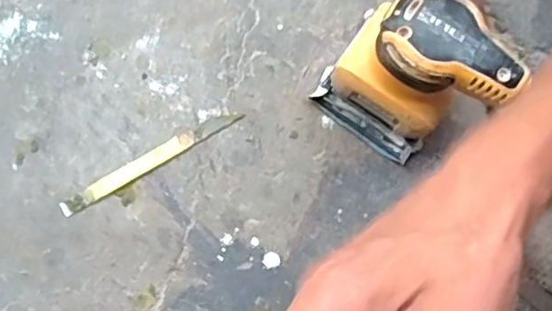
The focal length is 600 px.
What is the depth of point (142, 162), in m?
0.55
